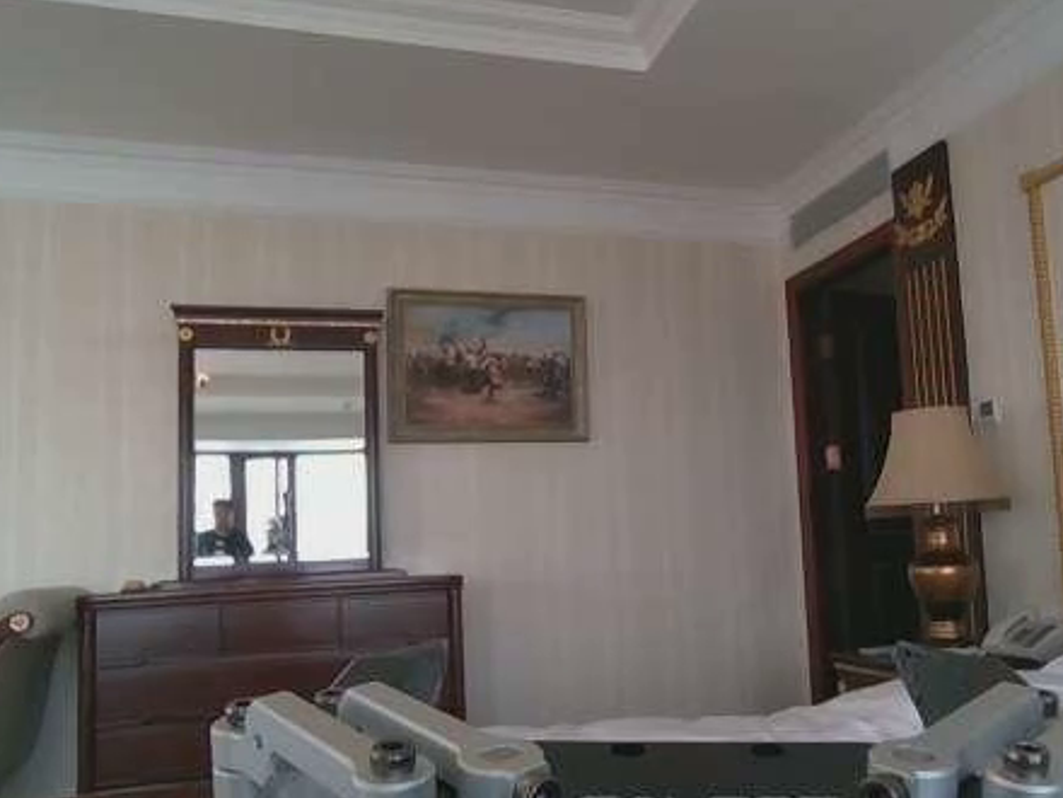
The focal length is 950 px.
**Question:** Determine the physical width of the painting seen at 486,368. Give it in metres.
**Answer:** 0.78

